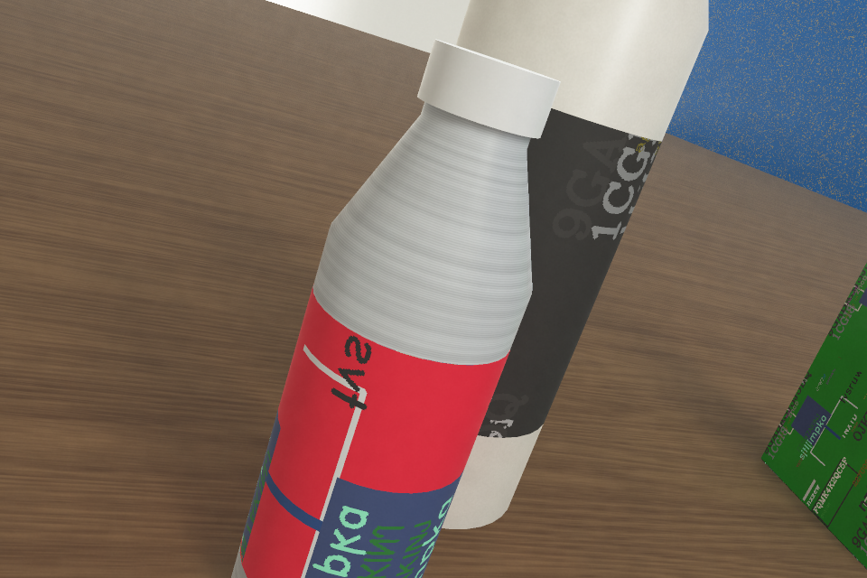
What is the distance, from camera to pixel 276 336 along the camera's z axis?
36.6 cm

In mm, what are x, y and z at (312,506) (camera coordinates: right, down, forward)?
(-29, 52, 179)

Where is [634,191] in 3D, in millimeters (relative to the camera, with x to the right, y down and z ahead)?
(65, -31, 240)

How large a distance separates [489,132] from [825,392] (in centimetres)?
30.3

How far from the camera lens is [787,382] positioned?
562 millimetres

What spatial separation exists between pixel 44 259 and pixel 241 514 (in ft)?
0.651

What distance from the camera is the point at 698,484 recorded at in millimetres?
361

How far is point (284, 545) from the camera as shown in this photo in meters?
0.185

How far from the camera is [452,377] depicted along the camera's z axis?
168 mm

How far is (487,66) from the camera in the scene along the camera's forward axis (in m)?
0.154

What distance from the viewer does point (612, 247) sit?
0.811 ft

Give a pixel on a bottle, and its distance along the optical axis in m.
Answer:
(404, 334), 0.162 m

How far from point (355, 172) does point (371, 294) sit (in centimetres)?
61.9

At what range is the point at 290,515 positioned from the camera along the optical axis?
183 millimetres

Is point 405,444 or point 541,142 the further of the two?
point 541,142

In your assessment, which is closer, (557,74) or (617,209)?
(557,74)

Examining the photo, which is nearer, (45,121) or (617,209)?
(617,209)
